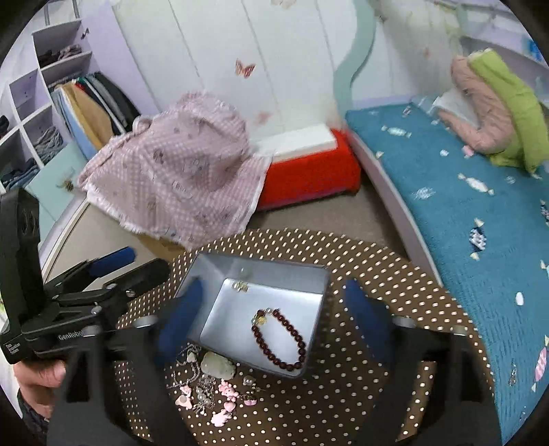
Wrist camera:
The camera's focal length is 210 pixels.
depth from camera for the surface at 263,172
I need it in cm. 112.9
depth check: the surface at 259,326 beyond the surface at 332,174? nope
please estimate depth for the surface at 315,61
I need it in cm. 96.7
